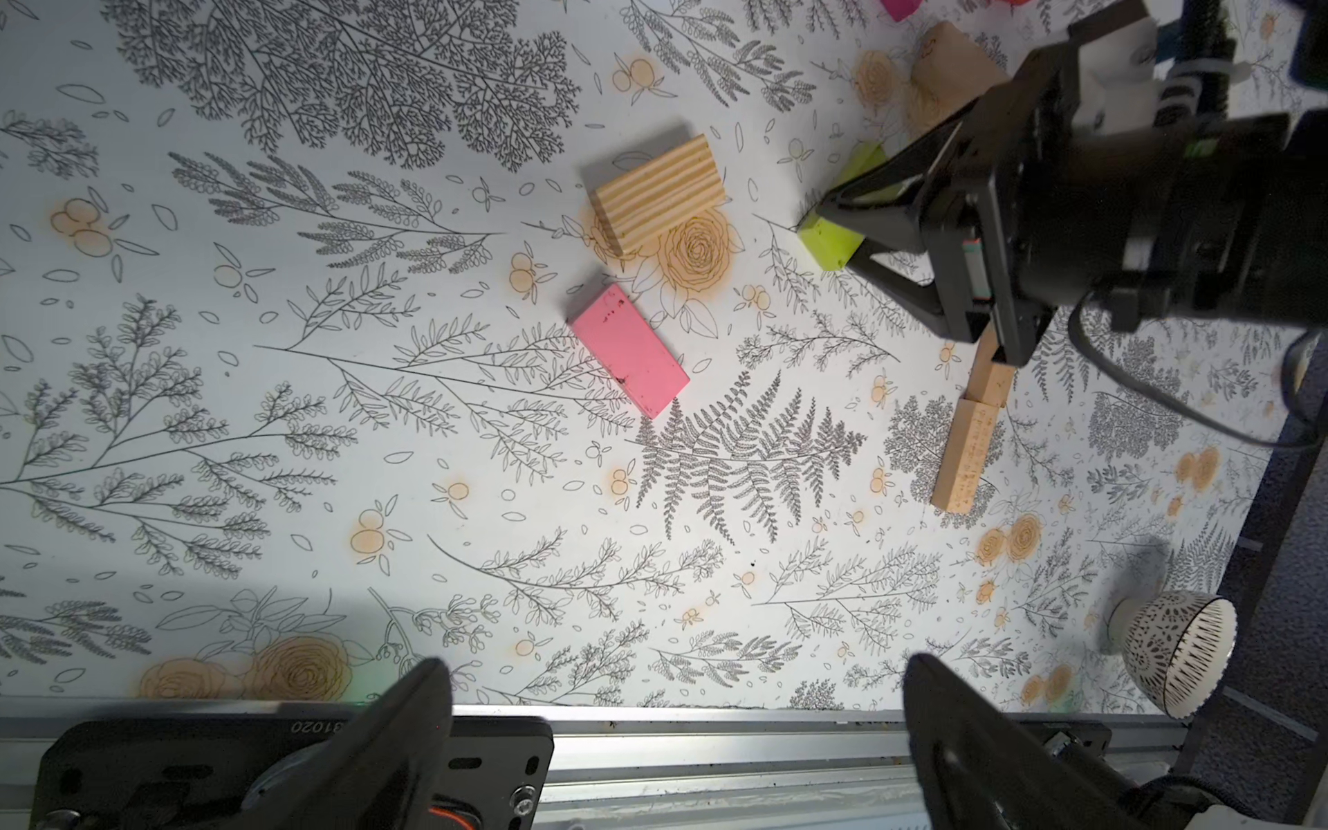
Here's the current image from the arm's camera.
- What is the true length of the striped tan block at (658,192), not its size in pixels (mm)? Number only.
= 62
- open gripper how much for the pink block at (627,348) (mm)? Number only.
= 28
- depth from camera for the striped tan block at (658,192)
[mm] Number only.
= 215
- How far off is the pink block at (627,348) from whoever took this picture (mm)? Number only.
= 224
- Okay, and how long is the pink block at (627,348) (mm)? Number only.
= 59
